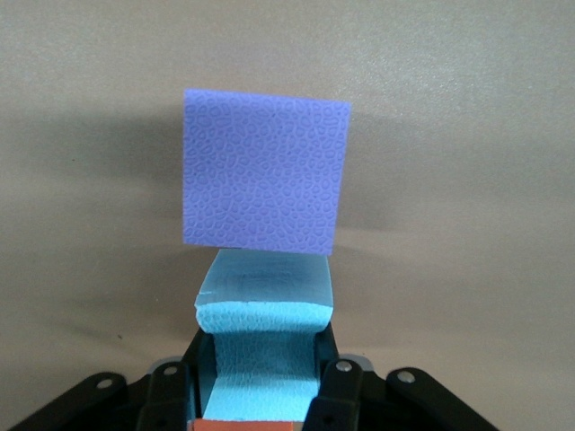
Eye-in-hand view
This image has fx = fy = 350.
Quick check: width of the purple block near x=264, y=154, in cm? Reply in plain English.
Close to 6 centimetres.
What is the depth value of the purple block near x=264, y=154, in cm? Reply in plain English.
Somewhere near 13 centimetres.
